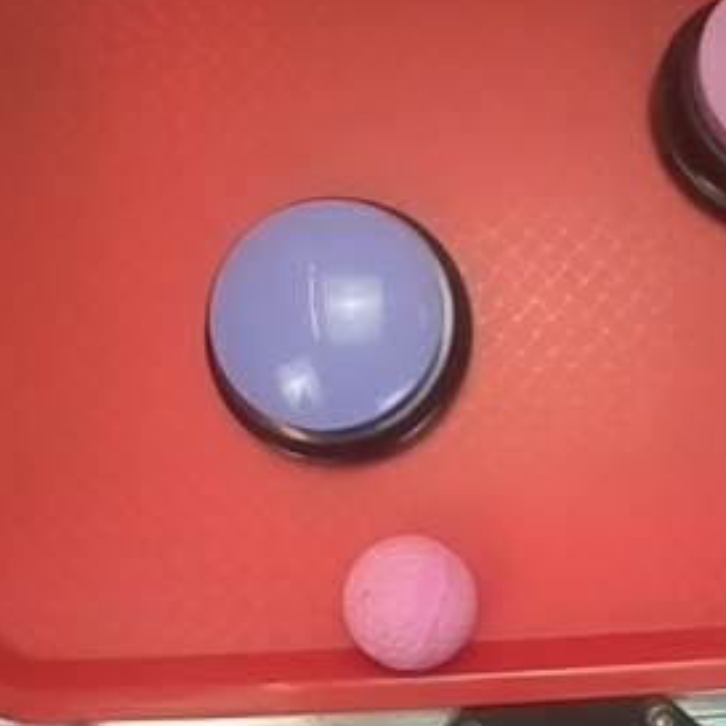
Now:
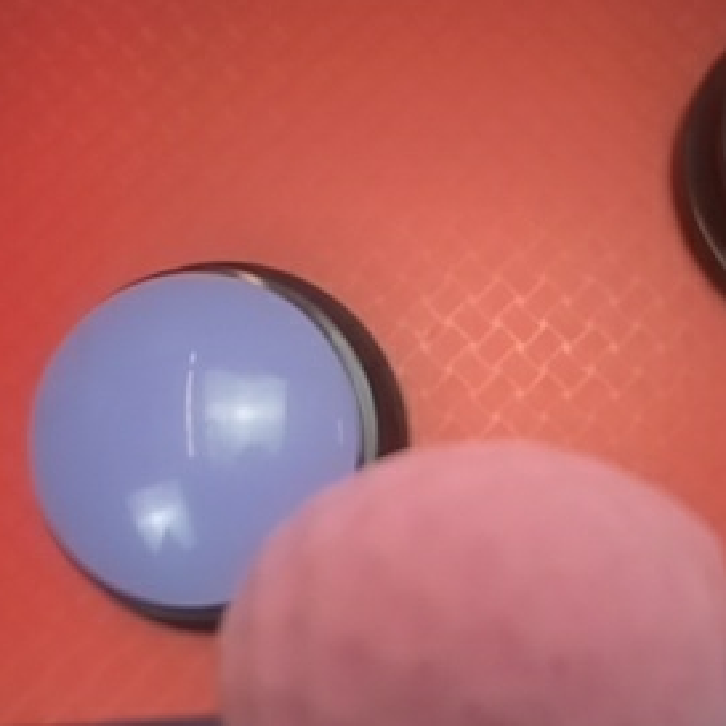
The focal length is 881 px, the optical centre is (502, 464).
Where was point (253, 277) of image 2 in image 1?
[359, 204]
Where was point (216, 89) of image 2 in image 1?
[312, 78]
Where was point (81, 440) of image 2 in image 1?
[248, 320]
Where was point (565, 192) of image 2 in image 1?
[572, 136]
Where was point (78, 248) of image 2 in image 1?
[220, 199]
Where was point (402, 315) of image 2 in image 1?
[460, 232]
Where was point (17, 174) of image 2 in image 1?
[170, 148]
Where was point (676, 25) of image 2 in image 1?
[647, 9]
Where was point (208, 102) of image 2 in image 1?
[307, 88]
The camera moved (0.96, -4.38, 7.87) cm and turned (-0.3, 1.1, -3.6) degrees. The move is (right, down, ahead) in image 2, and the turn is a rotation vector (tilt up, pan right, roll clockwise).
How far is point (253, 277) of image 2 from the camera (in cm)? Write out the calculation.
In image 1: (359, 204)
Lens distortion: small
Corrected for the turn = (359, 204) rotated by (0.3, -1.1, 3.6) degrees = (358, 189)
Disparity in x = 358 - 253 = 105 px
Pixels from centre = 358 - 502 = -144 px
Depth = (focal length · move right - pixels from centre · move ahead) / disparity = (881 · 0.96 - (-144) · 7.87) / 105 = (845.76 - (-1133.28)) / 105 = 1979.04 / 105 = 18.8 cm
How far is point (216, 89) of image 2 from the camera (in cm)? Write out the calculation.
In image 1: (312, 78)
Lens distortion: too large to triangulate
Estimated depth ≈ 21.8 cm
